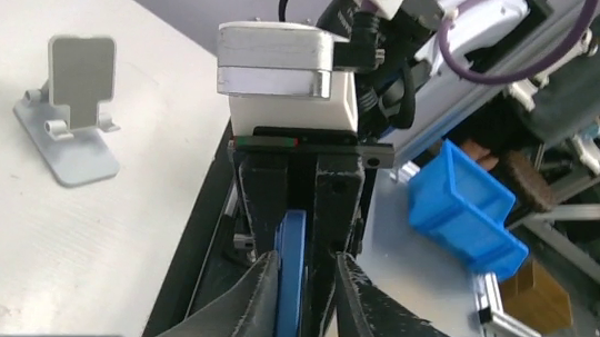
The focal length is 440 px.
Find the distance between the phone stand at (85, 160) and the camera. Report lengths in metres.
~0.460 metres.
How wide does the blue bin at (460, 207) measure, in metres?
~0.254 metres.
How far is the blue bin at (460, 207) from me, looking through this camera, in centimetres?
~74.9 centimetres.
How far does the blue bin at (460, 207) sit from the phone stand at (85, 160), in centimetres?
~57.7 centimetres.
